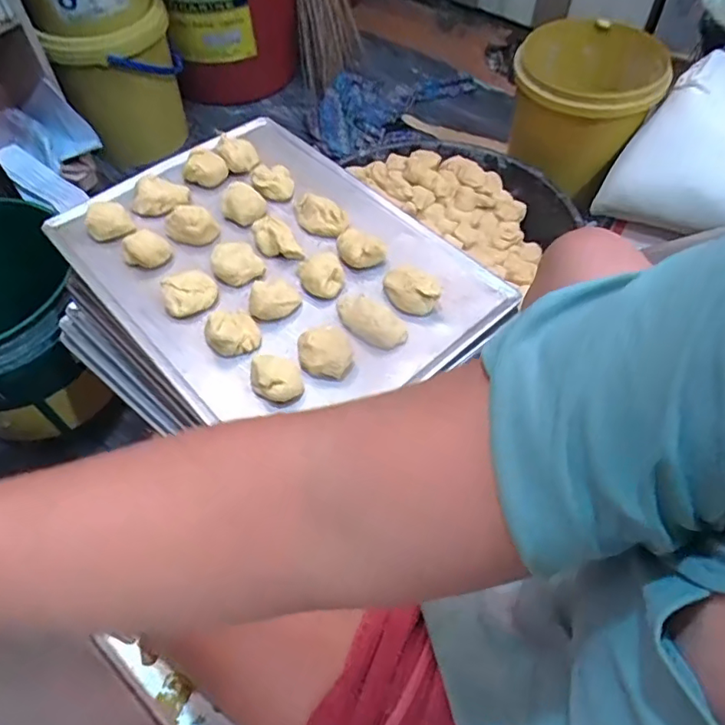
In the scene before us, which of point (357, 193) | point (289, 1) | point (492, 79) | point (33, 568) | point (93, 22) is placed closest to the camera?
point (33, 568)

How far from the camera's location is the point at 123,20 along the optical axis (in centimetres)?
117.5

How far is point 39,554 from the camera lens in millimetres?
227

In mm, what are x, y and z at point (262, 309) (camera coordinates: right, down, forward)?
(-102, -54, 570)

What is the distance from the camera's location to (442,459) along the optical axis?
0.223 meters

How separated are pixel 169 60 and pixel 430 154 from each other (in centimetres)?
69.3

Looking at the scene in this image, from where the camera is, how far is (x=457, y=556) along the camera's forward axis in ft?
0.753

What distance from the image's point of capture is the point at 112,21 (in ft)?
3.796

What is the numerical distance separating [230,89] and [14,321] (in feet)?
3.267

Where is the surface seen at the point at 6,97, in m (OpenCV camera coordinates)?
(-0.807, -0.602, 1.263)

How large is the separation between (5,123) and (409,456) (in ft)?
4.850

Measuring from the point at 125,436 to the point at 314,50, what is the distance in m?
1.242

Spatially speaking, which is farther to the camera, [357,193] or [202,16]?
[202,16]

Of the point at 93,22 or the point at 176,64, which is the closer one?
the point at 93,22

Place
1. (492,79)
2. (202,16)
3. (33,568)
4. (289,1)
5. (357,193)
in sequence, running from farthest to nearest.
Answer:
(492,79) → (289,1) → (202,16) → (357,193) → (33,568)

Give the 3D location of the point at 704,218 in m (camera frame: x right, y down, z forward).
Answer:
(0.670, -0.282, 1.090)

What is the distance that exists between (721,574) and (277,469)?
0.168 m

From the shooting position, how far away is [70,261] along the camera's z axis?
0.627 m

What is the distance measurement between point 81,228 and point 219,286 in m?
0.184

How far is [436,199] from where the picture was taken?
45.65 inches

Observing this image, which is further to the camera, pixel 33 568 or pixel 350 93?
pixel 350 93

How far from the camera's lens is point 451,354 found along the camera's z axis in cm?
54.7

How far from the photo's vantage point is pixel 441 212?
117.0cm
